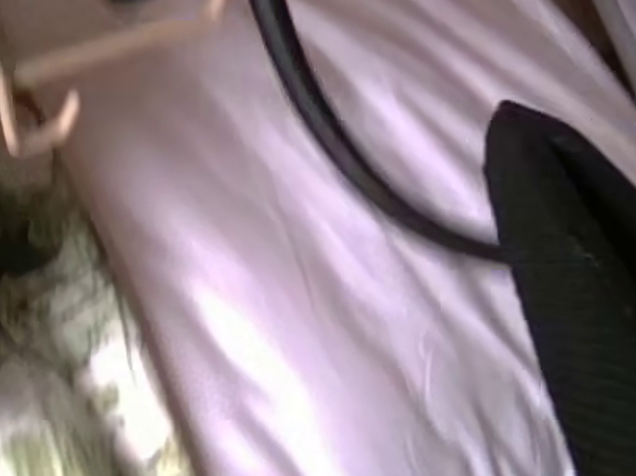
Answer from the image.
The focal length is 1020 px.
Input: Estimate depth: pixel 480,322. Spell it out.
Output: Forty-six centimetres.
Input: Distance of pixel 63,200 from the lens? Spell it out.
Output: Thirty-nine centimetres.
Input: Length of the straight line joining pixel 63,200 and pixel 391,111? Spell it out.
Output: Seventeen centimetres.
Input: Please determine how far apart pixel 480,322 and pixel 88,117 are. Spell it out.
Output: Nineteen centimetres.
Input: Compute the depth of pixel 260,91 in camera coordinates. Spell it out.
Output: Forty-six centimetres.
